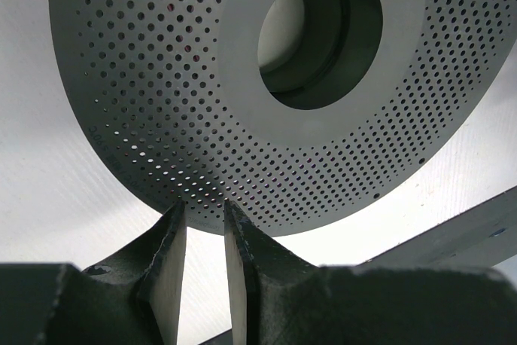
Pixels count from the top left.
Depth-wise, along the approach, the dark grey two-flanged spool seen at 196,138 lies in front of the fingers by 0.02m.
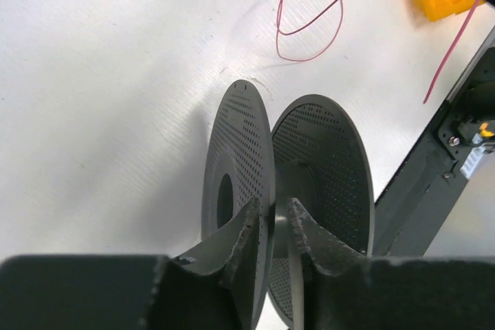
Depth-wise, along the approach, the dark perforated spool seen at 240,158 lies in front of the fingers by 0.05m.
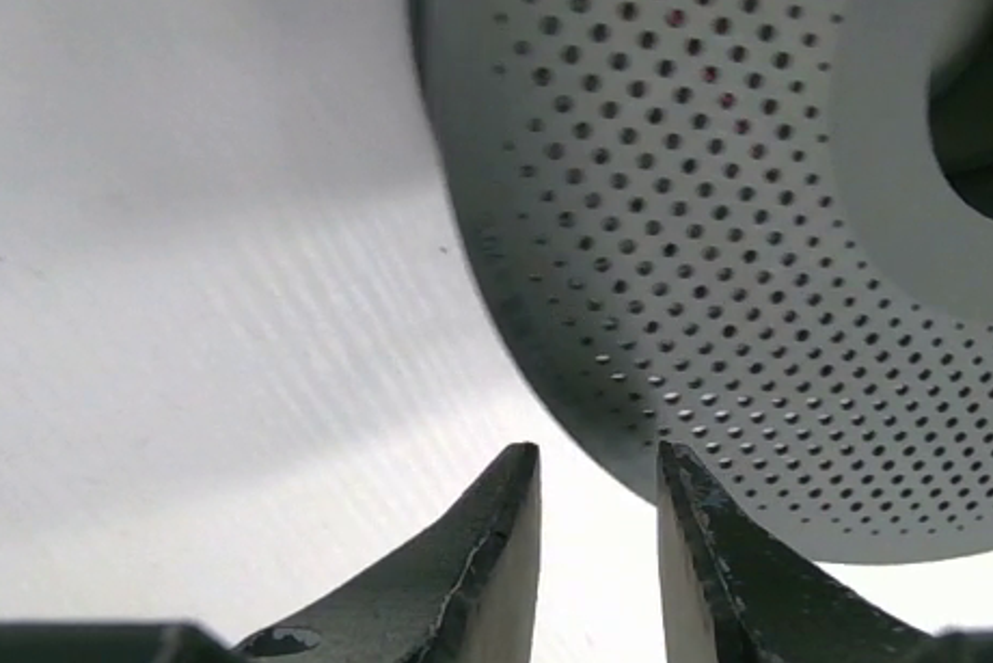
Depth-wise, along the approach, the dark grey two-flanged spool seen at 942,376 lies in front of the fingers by 0.03m.
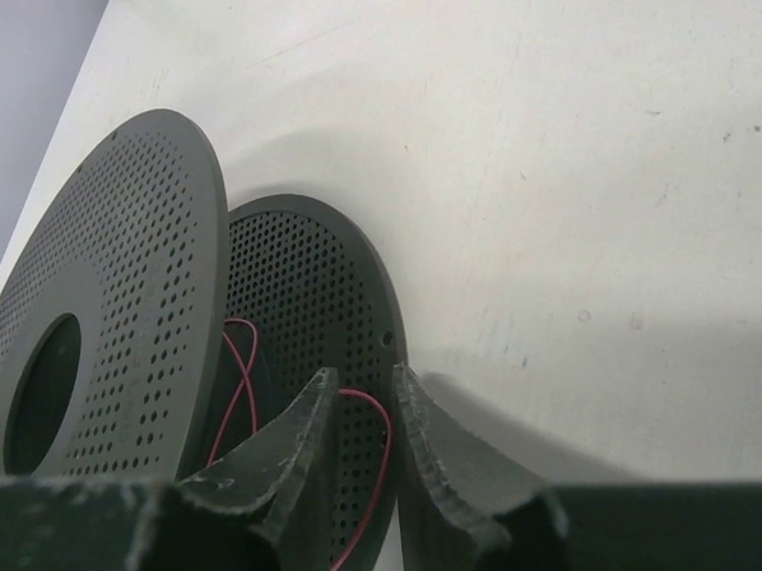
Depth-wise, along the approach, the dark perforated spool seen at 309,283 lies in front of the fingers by 0.06m.
